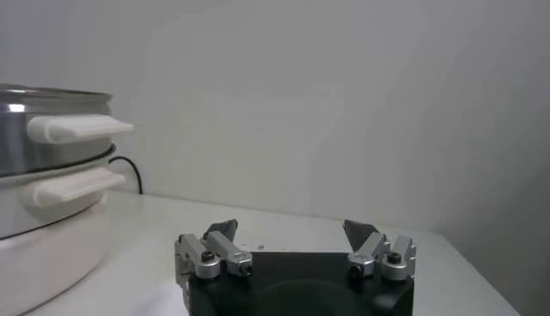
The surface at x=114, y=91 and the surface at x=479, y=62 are 28.3 in apart.
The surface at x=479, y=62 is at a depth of 19.4 in.
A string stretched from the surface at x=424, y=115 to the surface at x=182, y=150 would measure 19.3 in.
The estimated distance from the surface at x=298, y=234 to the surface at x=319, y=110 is 9.4 in.
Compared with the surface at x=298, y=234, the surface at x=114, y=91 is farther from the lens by 3.8 in.
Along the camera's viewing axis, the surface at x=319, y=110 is 21.6 in out.
